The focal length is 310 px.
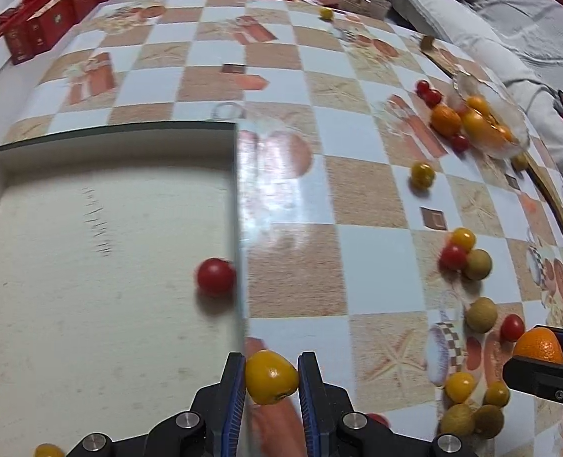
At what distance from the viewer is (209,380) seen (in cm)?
15.5

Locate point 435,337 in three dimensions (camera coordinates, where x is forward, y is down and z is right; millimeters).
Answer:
(193, 75, 112)

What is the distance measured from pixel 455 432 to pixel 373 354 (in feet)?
0.270

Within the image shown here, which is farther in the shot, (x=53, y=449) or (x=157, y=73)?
(x=157, y=73)

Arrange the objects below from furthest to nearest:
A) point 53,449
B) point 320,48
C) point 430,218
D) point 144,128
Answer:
point 320,48
point 430,218
point 144,128
point 53,449

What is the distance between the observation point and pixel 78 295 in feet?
0.527

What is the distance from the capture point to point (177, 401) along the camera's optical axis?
14.5 centimetres

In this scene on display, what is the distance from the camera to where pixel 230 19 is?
14.46 inches

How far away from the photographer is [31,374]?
5.07 inches

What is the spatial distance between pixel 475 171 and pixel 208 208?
0.281 metres

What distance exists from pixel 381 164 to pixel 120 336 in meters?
0.242

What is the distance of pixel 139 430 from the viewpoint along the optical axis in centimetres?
13.2

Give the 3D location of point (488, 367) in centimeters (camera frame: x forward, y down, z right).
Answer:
(18.8, 10.3, 16.8)

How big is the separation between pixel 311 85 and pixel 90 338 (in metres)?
0.300

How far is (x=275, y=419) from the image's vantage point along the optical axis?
0.502 feet

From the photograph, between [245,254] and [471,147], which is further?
[471,147]

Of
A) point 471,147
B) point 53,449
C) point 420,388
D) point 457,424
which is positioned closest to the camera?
point 53,449

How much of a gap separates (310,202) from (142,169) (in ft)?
0.419

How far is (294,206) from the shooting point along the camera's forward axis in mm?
224

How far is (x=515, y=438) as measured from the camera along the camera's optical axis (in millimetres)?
160

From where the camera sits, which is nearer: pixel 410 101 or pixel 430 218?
pixel 430 218

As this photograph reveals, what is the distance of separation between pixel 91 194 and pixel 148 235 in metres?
0.061

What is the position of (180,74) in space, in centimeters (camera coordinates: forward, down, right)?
(28.5, -16.6, -10.2)
